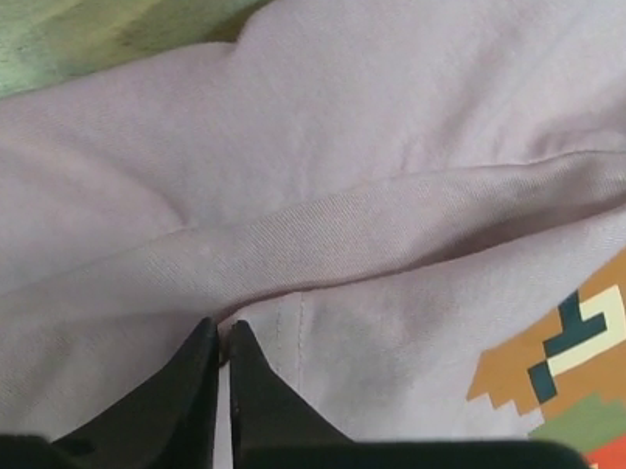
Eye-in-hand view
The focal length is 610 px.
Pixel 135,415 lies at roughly 84mm from the camera.
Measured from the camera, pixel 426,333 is 155mm away.
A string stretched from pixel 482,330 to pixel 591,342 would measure 57mm.
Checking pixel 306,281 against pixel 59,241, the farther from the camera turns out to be pixel 306,281.
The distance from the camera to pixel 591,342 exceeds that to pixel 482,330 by 37mm.
